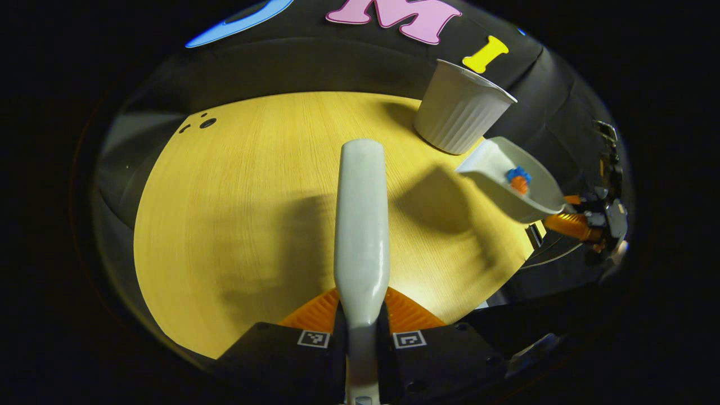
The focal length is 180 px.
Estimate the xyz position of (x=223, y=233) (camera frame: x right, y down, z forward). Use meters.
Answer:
(-0.189, 0.041, 0.193)

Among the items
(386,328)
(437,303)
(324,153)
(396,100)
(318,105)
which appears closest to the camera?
(386,328)

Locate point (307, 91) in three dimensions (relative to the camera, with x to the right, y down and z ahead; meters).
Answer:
(-0.152, -0.381, 0.407)

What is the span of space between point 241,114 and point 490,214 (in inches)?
25.63

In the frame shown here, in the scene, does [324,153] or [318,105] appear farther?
[318,105]

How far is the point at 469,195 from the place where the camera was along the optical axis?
1.112ft

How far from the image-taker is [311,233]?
230 mm

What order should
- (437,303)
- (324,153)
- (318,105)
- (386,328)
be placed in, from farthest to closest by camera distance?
(318,105) > (324,153) > (437,303) > (386,328)

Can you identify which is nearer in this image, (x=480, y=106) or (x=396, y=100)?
(x=480, y=106)

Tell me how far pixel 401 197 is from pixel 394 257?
0.378 feet

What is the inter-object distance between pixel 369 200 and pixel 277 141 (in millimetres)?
275

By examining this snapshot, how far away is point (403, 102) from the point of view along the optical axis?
0.492m

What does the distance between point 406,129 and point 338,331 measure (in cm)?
46.4

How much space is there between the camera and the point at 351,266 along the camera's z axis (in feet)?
0.331

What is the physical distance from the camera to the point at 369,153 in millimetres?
133

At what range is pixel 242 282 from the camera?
17.2cm

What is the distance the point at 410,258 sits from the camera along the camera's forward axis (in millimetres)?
243

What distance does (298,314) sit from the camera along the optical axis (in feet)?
0.297

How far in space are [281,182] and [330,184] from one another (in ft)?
0.252

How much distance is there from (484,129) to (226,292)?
568 millimetres

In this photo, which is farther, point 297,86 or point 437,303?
point 297,86

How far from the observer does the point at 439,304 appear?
215mm

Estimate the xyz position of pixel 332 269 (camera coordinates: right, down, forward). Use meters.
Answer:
(-0.035, 0.090, 0.213)
